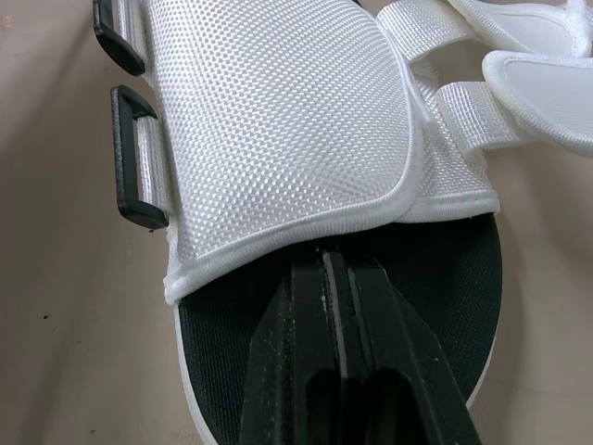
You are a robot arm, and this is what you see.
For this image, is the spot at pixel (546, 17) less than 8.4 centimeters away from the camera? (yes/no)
No.
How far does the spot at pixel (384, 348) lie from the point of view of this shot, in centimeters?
5.8 centimeters.
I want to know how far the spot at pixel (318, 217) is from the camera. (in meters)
0.081 meters.
